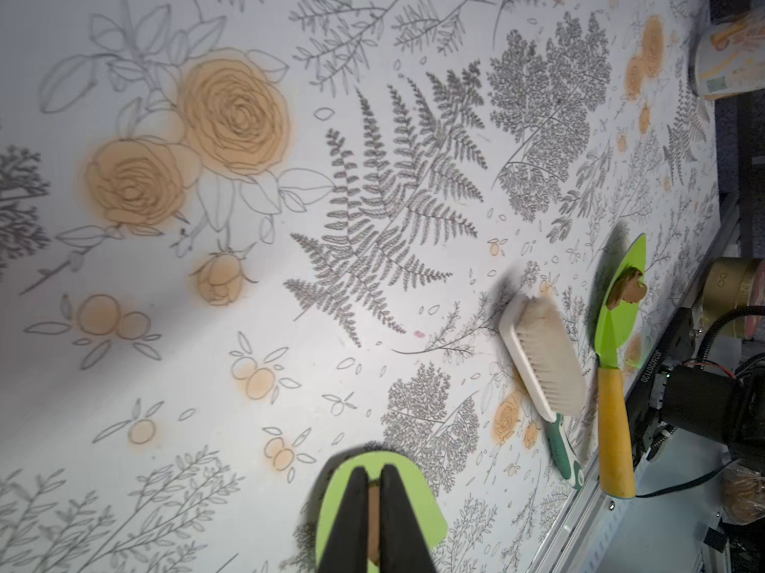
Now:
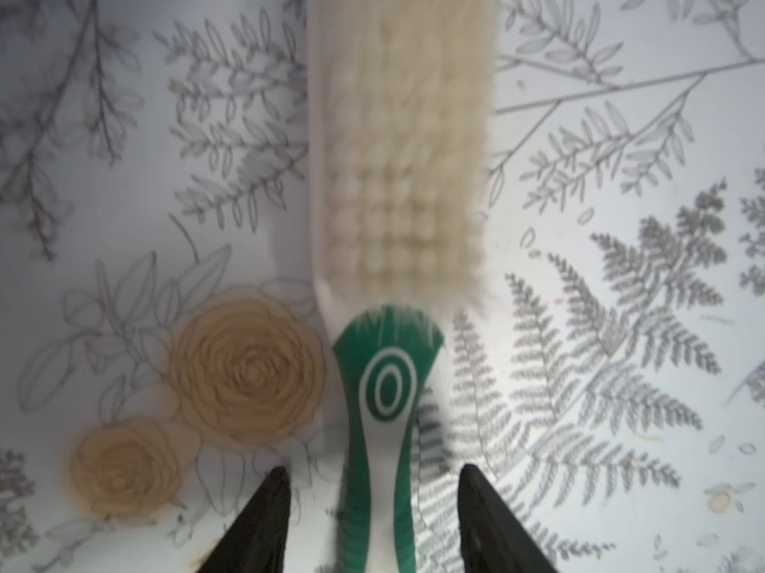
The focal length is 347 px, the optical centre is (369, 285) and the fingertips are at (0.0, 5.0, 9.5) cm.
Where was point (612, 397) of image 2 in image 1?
[442, 175]
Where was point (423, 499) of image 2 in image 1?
[351, 231]
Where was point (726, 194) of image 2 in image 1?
[480, 67]
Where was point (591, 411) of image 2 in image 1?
[434, 182]
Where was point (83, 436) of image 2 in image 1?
[100, 145]
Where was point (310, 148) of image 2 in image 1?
out of view
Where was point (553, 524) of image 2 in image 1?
[421, 256]
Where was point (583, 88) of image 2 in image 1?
out of view
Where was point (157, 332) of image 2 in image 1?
[169, 68]
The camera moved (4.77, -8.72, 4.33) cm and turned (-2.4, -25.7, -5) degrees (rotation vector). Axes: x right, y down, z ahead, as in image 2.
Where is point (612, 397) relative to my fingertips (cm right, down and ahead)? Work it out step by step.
Same point in image 1: (442, 175)
Lens distortion: small
With the camera's turn undone = (442, 175) rotated by (2.4, 25.7, 5) degrees = (653, 146)
Disparity in y = 146 − 397 = -251 px
Pixels from centre = 146 − 285 = -139 px
Depth = (focal length × move down − pixels from centre × move ahead) ÷ disparity = (347 × (-8.72) − (-139) × 4.33) ÷ (-251) = (-3025.84 − (-601.87)) ÷ (-251) = -2423.97 ÷ (-251) = 9.7 cm
Right of the camera ≈ 6.8 cm
Down from the camera ≈ 2.9 cm
Offset = (right, down, depth) − fingertips = (6.8, 2.9, 9.7) − (0.0, 5.0, 9.5) = (6.8, -2.1, 0.2) cm
Would closing now pinch that exact spot? no
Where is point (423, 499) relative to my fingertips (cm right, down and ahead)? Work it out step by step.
Same point in image 1: (351, 231)
Lens distortion: small
With the camera's turn undone = (351, 231) rotated by (2.4, 25.7, 5) degrees = (521, 216)
Disparity in y = 216 − 499 = -283 px
Pixels from centre = 216 − 285 = -69 px
Depth = (focal length × move down − pixels from centre × move ahead) ÷ disparity = (347 × (-8.72) − (-69) × 4.33) ÷ (-283) = (-3025.84 − (-298.77)) ÷ (-283) = -2727.07 ÷ (-283) = 9.6 cm
Right of the camera ≈ 1.5 cm
Down from the camera ≈ 5.6 cm
Offset = (right, down, depth) − fingertips = (1.5, 5.6, 9.6) − (0.0, 5.0, 9.5) = (1.5, 0.6, 0.1) cm
Would closing now pinch that exact spot? yes
